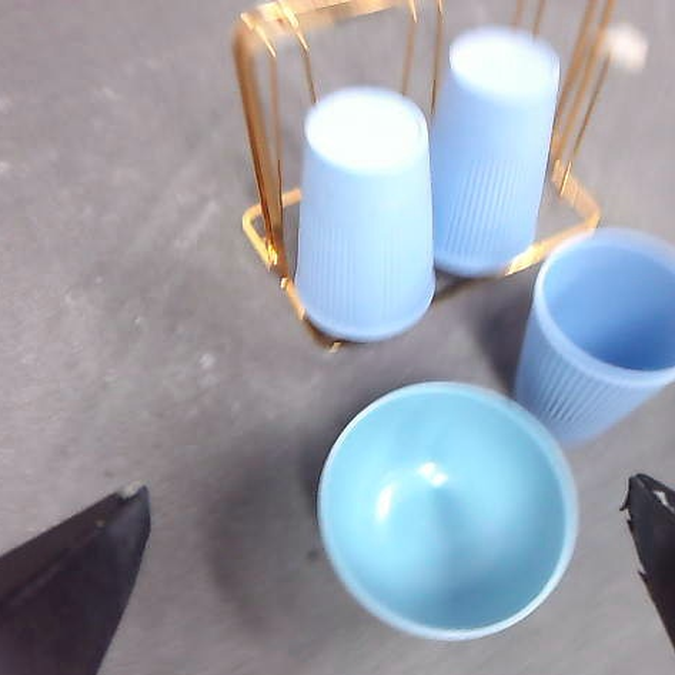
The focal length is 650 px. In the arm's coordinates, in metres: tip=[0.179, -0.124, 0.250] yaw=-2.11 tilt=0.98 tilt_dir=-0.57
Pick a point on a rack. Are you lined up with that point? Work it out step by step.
Rack: pixel (266, 157)
Going straight down, the gripper lands: below the picture
Gap right in the picture ~ -0.063 m
Gap up in the picture ~ 0.240 m
Picture right, in the arm's axes = (cos(yaw), sin(yaw)) = (cos(-2.11), sin(-2.11)) = (-0.513, -0.858)
Picture up, in the arm's axes = (-sin(yaw), cos(yaw)) = (0.858, -0.513)
Move = gap right * picture right + gap up * picture up = -0.063 * (-0.513, -0.858) + 0.240 * (0.858, -0.513) = (0.238, -0.069) m
Target = tip + move = (0.179, -0.124) + (0.238, -0.069) = (0.417, -0.193) m
Length of the move = sqrt(0.238**2 + (-0.069)**2) = 0.248 m
Lined up (within 0.02 m)? 0.248 >= 0.02, so no
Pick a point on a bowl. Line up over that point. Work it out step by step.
Bowl: pixel (445, 505)
Going straight down, the gripper lands: below the picture
Gap right in the picture ~ 0.036 m
Gap up in the picture ~ 0.086 m
Picture right, in the arm's axes = (cos(yaw), sin(yaw)) = (cos(-2.11), sin(-2.11)) = (-0.513, -0.858)
Picture up, in the arm's axes = (-sin(yaw), cos(yaw)) = (0.858, -0.513)
Move = gap right * picture right + gap up * picture up = 0.036 * (-0.513, -0.858) + 0.086 * (0.858, -0.513) = (0.055, -0.075) m
Target = tip + move = (0.179, -0.124) + (0.055, -0.075) = (0.234, -0.199) m
Length of the move = sqrt(0.055**2 + (-0.075)**2) = 0.093 m
Lined up already (within 0.02 m)? 0.093 >= 0.02, so no
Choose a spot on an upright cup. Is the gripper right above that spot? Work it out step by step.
Upright cup: pixel (617, 331)
Going straight down, the gripper lands: below the picture
Gap right in the picture ~ 0.131 m
Gap up in the picture ~ 0.166 m
Picture right, in the arm's axes = (cos(yaw), sin(yaw)) = (cos(-2.11), sin(-2.11)) = (-0.513, -0.858)
Picture up, in the arm's axes = (-sin(yaw), cos(yaw)) = (0.858, -0.513)
Move = gap right * picture right + gap up * picture up = 0.131 * (-0.513, -0.858) + 0.166 * (0.858, -0.513) = (0.075, -0.198) m
Target = tip + move = (0.179, -0.124) + (0.075, -0.198) = (0.254, -0.322) m
Length of the move = sqrt(0.075**2 + (-0.198)**2) = 0.212 m
Lined up (within 0.02 m)? 0.212 >= 0.02, so no
